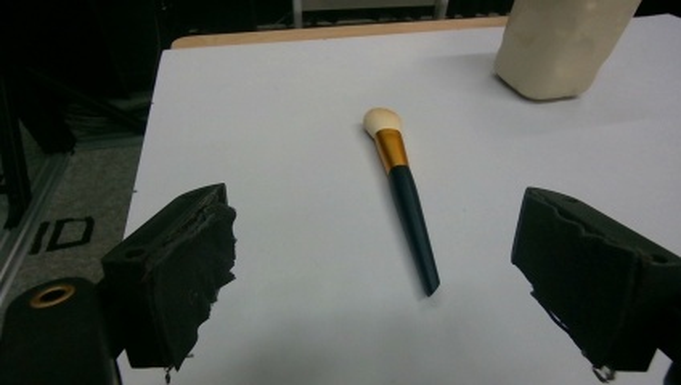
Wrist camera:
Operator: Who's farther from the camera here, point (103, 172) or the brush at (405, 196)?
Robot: point (103, 172)
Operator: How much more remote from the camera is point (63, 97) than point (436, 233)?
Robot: 0.942 metres
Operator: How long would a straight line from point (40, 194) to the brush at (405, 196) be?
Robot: 1.299 metres
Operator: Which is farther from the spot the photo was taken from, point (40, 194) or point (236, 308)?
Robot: point (40, 194)
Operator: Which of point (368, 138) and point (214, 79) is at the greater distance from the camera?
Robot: point (214, 79)
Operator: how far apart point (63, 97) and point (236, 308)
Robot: 1.379 metres
